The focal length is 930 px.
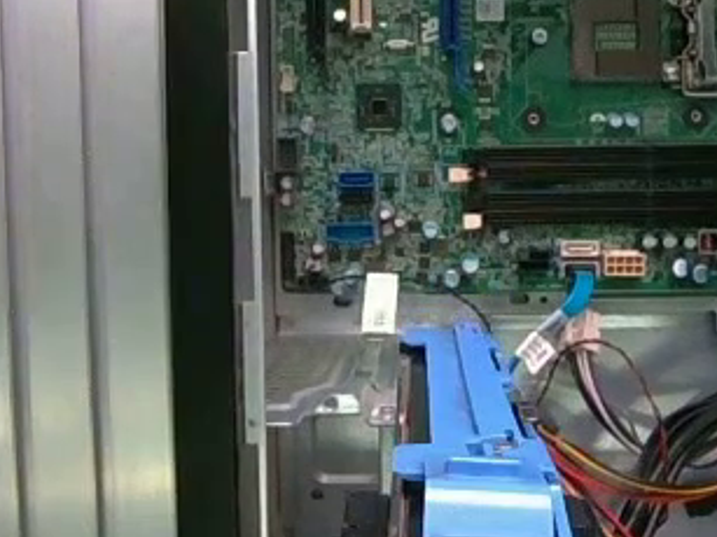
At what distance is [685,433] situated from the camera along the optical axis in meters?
0.393

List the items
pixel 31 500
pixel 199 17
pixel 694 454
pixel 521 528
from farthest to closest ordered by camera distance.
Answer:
pixel 31 500, pixel 694 454, pixel 199 17, pixel 521 528

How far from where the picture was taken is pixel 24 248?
467 millimetres

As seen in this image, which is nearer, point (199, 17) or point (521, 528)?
point (521, 528)

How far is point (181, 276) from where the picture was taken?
0.281 m

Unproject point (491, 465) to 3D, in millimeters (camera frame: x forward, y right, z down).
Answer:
(137, 19, 28)

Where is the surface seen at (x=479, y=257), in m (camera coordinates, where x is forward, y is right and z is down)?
(0.425, 0.056, -0.005)

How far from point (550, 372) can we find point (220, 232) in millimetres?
214

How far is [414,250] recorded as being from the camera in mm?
429

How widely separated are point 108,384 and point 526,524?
380mm

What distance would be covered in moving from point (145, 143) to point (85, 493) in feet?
0.581

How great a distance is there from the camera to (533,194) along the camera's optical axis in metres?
0.416

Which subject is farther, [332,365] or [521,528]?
[332,365]

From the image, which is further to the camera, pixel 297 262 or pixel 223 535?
pixel 297 262

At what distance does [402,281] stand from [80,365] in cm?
16.8

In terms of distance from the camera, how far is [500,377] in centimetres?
19.0

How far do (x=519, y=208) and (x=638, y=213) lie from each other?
0.055 metres

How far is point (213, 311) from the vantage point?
11.09 inches

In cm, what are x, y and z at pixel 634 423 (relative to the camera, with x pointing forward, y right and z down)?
(43.9, 13.1, 7.3)

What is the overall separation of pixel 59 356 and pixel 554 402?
0.798 ft

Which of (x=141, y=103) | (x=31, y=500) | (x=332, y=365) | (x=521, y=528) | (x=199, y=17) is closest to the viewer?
(x=521, y=528)

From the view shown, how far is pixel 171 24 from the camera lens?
27.2 centimetres

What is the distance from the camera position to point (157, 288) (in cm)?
46.3
